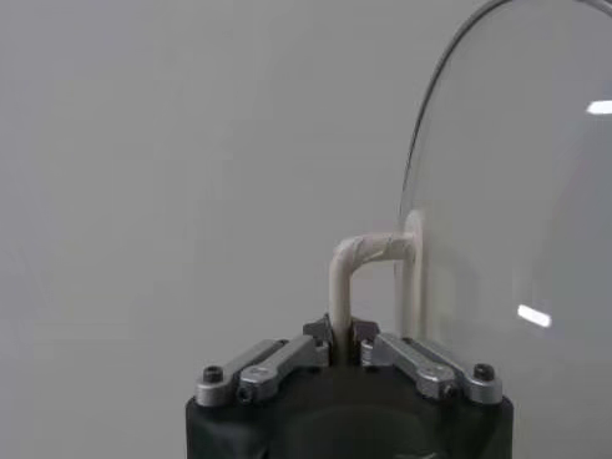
10 inches — is pixel <158, 407> closer than that to the camera? Yes or no?

no

What's farther from the viewpoint: pixel <150, 357> or pixel <416, 62>? Reply in plain English.

Pixel <150, 357> lies farther out.

Measure how far pixel <161, 332> and pixel <150, 357> are from each other. Reply in plain English.

Around 1.9 inches.

Checking: how far is pixel <161, 332> from my camera right now? Reply in plain English.

Pixel <161, 332> sits about 25.2 inches away.

